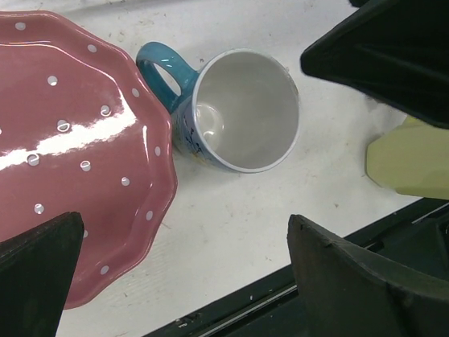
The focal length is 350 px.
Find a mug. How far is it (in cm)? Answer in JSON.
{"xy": [234, 108], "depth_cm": 31.0}
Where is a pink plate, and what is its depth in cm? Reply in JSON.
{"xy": [14, 128], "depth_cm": 23.1}
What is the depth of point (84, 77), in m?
0.242
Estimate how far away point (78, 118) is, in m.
0.242
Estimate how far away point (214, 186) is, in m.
0.335
